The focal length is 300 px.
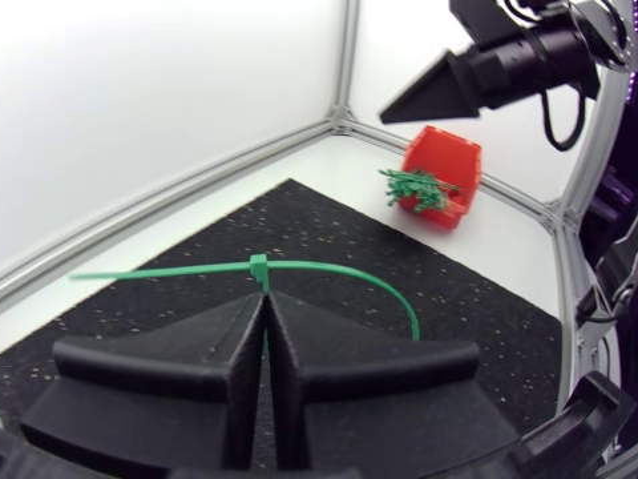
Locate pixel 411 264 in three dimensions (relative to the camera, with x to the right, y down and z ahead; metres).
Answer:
(0.139, 0.038, 0.437)

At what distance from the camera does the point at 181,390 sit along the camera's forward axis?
3.7cm

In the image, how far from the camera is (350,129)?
82.8cm

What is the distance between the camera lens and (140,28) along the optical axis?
0.288 metres

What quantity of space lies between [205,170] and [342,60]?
0.511 metres

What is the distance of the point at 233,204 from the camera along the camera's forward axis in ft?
1.671

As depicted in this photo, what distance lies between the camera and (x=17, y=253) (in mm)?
269

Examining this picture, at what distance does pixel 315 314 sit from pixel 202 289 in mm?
305

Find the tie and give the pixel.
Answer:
(259, 272)

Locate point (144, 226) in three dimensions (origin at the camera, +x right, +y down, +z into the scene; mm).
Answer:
(-276, -17, 422)

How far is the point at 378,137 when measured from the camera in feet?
2.630

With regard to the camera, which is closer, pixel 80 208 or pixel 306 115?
pixel 80 208

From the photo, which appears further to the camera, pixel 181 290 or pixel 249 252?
pixel 249 252

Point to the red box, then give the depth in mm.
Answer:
[444,168], 646 mm

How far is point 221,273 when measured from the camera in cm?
36.9

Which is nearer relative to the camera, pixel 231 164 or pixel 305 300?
pixel 305 300

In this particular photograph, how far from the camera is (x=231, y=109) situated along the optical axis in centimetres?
52.6

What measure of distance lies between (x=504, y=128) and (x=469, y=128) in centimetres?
9.7

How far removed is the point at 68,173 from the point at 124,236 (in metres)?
0.134
